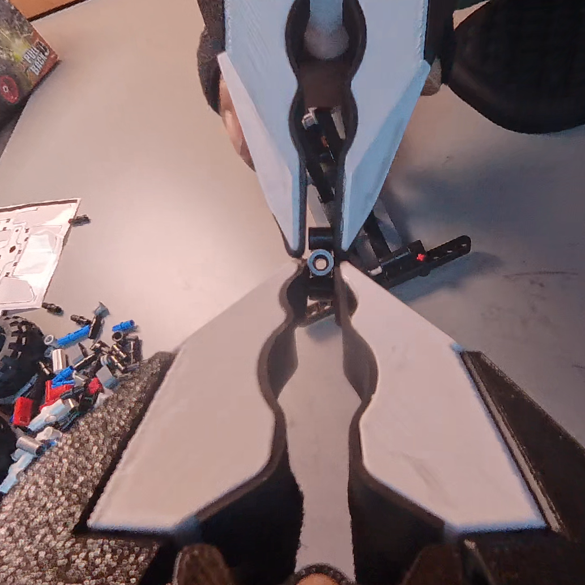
Who's closer to the camera, the white sticker sheet near (4, 258) or the black beam assembly near (422, 252)?
black beam assembly

Which one is less deep in the scene, the grey round bush near (320, 261) or the spot at pixel (162, 354)?
spot at pixel (162, 354)

Guess how far the grey table near (551, 240) is from the lens. (Unit: inches) Number only.
9.0

Work out how far the spot at pixel (357, 439) is from the camera's viewpoint. (Unit: inches) Number only.
3.0

Distance between the spot at pixel (162, 354) and the black beam assembly near (422, 252) please
(Unit: inches) Number only.
6.7

Please tell me the depth of the spot at pixel (546, 576) as seen from the camera. (Unit: inches) Number only.
2.1

